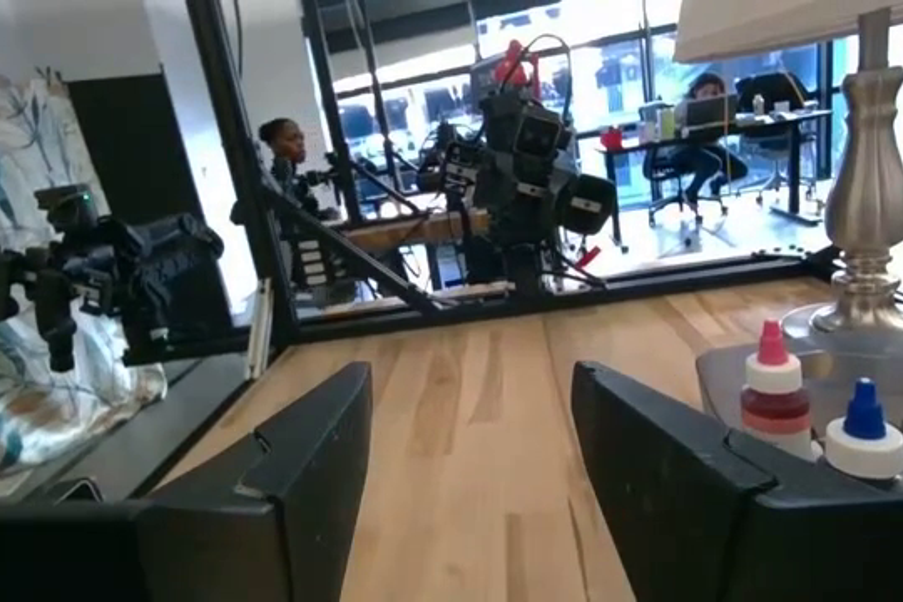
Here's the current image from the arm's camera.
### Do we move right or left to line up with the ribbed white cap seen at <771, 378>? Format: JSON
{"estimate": "right"}

